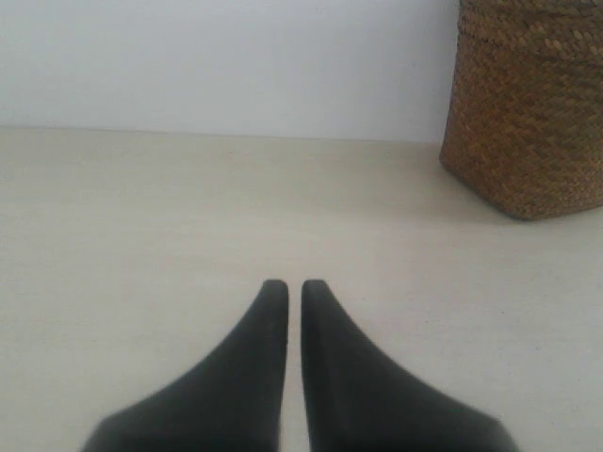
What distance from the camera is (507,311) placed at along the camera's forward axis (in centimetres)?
39.4

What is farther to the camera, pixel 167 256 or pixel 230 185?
pixel 230 185

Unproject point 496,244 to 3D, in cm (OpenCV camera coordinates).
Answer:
(20.1, 4.0, 47.7)

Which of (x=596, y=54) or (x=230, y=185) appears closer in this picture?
(x=596, y=54)

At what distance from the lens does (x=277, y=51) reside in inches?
24.59

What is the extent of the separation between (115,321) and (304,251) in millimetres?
179

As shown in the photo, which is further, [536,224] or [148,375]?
[536,224]

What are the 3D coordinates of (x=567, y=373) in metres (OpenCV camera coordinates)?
(0.195, 0.123, 0.341)

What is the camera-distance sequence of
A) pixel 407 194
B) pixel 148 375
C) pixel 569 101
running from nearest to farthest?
pixel 148 375 < pixel 569 101 < pixel 407 194

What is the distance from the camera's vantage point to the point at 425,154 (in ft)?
2.159

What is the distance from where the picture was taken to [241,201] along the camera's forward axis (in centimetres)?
52.8

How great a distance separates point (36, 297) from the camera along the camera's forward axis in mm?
387

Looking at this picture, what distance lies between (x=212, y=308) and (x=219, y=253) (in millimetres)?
74

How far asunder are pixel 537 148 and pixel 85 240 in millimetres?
460

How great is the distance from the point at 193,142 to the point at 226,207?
0.187 metres

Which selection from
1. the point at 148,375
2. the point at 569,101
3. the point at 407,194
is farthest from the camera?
the point at 407,194

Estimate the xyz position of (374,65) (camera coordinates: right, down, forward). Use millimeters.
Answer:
(103, -191, 635)

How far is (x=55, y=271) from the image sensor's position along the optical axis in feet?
1.362

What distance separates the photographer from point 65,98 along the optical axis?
0.654 m

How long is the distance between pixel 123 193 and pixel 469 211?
0.396 m

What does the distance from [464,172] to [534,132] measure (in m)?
0.108

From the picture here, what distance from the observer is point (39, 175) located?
0.563 metres

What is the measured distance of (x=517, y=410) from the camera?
31.4 centimetres
